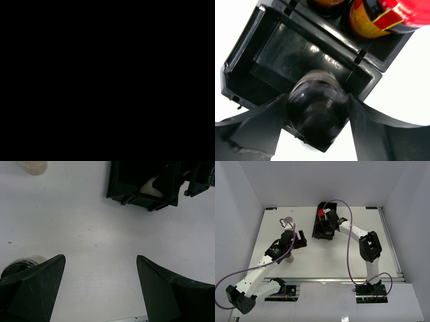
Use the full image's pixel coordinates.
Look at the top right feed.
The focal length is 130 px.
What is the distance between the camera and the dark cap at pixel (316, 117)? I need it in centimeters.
Its depth is about 8.3 centimeters.
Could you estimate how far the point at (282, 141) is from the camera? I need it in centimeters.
24.3 centimeters.
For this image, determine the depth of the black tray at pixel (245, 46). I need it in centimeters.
17.3 centimeters, roughly.
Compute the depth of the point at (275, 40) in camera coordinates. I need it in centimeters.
Looks like 21.1 centimeters.
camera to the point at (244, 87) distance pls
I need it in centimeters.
16.8 centimeters or so.
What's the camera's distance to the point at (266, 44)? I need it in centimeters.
Estimated at 21.1 centimeters.
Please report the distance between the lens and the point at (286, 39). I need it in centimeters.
The depth is 21.2 centimeters.
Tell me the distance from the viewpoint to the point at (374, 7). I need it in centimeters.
Looks like 9.9 centimeters.
